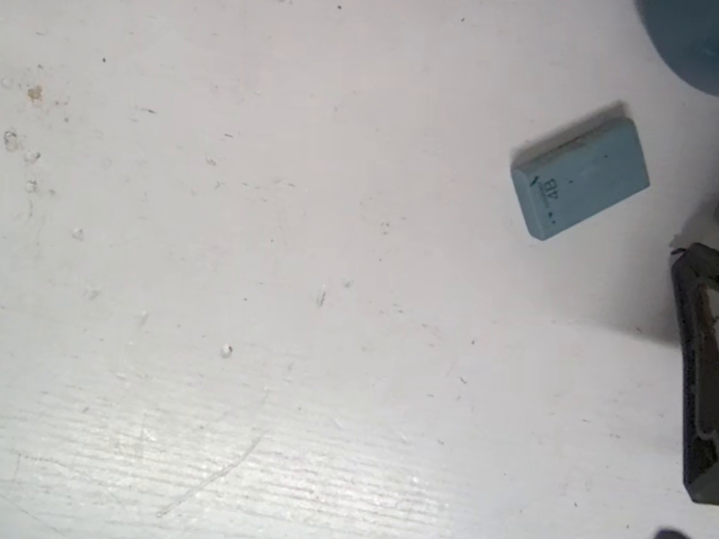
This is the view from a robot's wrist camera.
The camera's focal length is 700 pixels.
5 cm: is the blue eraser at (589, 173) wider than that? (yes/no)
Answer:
No.
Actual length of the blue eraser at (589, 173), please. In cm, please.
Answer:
4.7 cm.
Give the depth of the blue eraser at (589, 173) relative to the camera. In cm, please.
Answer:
24.0 cm.
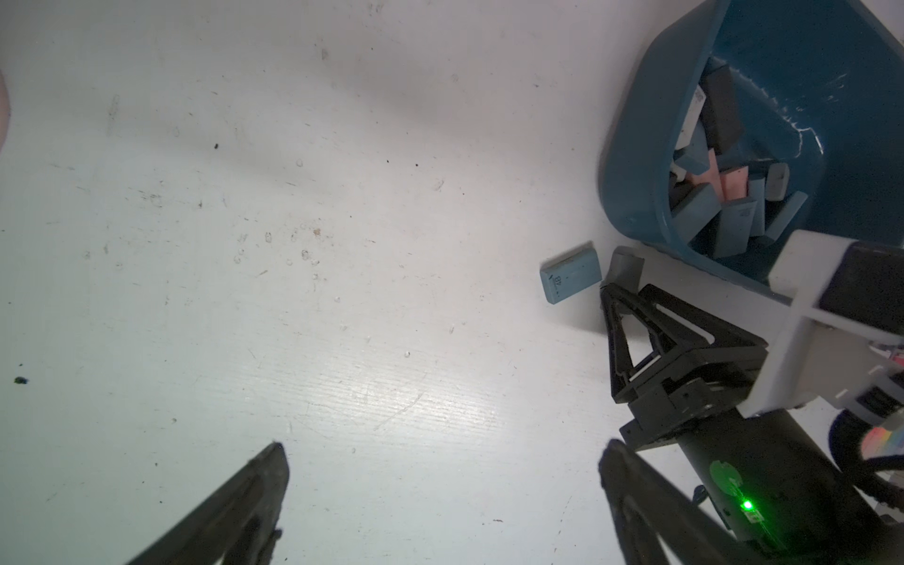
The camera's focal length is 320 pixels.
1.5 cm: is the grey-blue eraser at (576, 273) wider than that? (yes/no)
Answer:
Yes.
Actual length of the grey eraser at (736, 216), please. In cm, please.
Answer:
4.5 cm.
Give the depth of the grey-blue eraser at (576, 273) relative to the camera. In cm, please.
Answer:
23.6 cm.
